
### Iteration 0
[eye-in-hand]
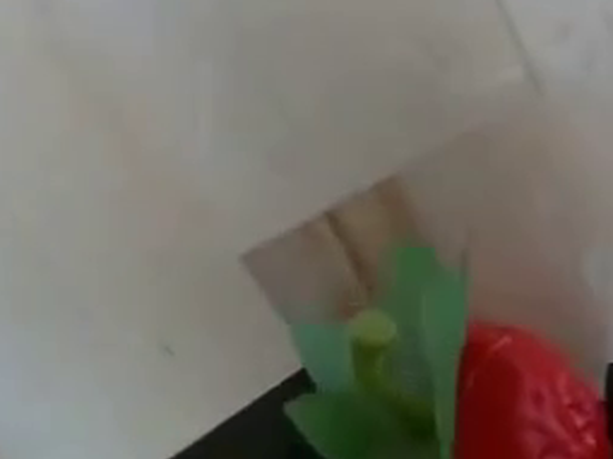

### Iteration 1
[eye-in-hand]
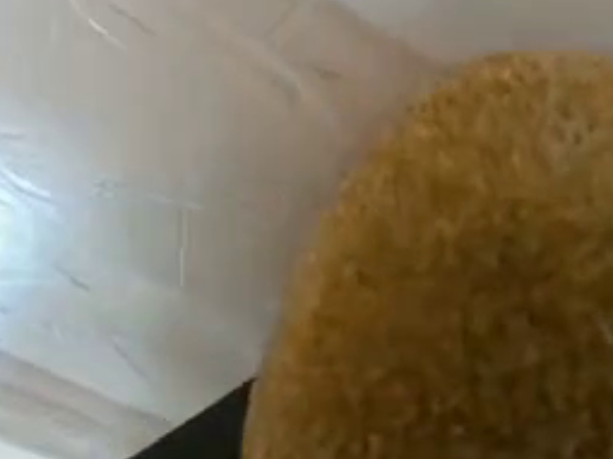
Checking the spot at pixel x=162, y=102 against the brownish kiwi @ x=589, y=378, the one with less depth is the brownish kiwi @ x=589, y=378.
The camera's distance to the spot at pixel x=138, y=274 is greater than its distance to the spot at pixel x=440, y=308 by 0.03 m.
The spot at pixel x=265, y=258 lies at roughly 0.09 m from the camera.
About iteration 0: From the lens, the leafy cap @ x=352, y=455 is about 0.08 m away.
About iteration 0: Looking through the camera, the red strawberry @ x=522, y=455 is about 0.08 m away.
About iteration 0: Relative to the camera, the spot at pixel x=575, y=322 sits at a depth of 0.10 m.
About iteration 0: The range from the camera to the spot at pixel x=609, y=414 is 0.10 m.
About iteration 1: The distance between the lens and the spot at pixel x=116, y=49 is 0.07 m.
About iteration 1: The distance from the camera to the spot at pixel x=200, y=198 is 0.08 m.
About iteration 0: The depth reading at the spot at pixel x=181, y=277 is 0.10 m.
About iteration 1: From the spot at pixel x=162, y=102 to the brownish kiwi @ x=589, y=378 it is 0.05 m.
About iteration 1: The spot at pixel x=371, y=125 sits 0.08 m from the camera.
